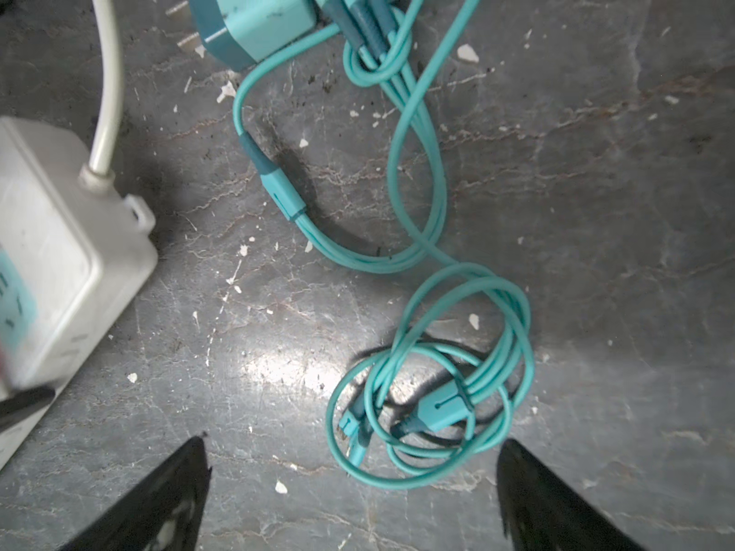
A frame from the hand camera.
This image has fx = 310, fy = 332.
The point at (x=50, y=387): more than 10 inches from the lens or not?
nope
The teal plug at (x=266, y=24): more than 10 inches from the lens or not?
nope
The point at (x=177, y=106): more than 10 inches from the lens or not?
nope
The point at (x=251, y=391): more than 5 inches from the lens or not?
yep
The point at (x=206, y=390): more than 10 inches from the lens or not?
nope
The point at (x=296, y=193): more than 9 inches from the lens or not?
nope
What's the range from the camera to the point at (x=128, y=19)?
6.0 inches
